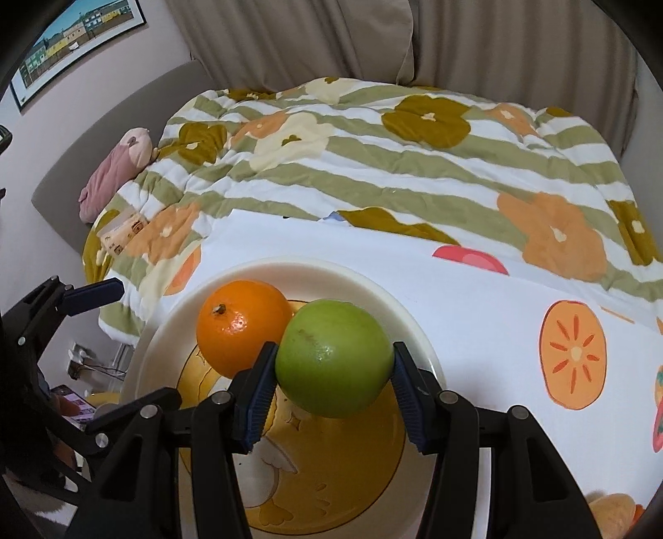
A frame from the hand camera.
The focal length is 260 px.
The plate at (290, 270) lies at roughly 16.0 cm from the camera.
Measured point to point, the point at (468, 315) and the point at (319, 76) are 120.2 cm apart.
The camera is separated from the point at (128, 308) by 50.3 cm.
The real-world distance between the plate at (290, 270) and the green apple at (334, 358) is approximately 8.2 cm.
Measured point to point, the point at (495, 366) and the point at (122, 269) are 77.5 cm apart.
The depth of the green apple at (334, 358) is 9.1 cm.
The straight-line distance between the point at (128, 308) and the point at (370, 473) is 67.7 cm.
